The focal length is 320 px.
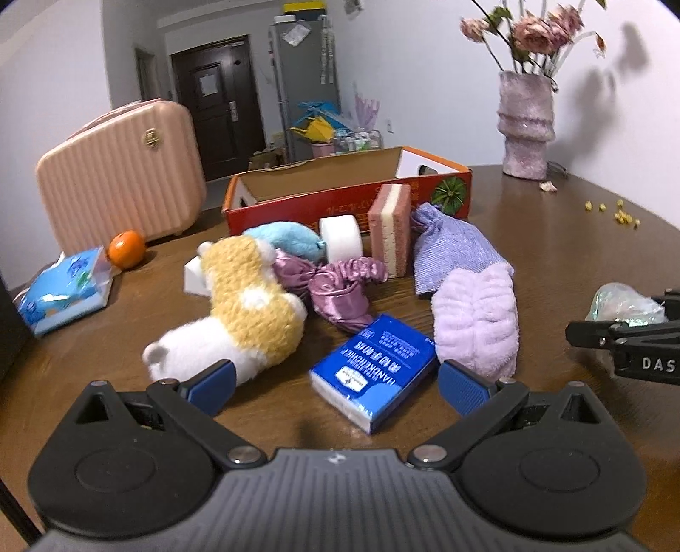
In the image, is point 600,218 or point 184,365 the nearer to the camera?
point 184,365

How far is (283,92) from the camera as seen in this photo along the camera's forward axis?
8.231ft

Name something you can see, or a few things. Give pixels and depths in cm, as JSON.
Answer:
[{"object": "plush", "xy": [238, 314], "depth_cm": 20.2}, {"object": "blue pack", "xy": [374, 369], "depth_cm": 18.8}]

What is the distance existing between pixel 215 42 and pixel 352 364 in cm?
494.5

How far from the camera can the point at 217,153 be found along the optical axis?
164.56 inches

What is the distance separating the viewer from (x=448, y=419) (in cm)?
17.8

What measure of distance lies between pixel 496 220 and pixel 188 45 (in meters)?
4.86

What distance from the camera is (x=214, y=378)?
11.7cm

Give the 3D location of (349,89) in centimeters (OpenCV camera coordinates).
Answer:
(8.9, -164.0, 232.5)

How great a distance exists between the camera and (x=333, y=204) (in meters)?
0.37

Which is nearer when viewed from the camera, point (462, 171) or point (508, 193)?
point (462, 171)

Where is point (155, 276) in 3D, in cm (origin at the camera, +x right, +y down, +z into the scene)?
(-25.1, -1.0, 38.5)

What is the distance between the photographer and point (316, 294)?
0.755 ft

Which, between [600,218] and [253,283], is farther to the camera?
[600,218]

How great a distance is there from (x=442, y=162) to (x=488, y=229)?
13.7cm

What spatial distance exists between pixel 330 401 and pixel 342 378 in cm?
2.2

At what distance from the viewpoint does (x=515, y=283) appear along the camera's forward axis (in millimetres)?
284

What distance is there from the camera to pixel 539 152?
54.3 centimetres
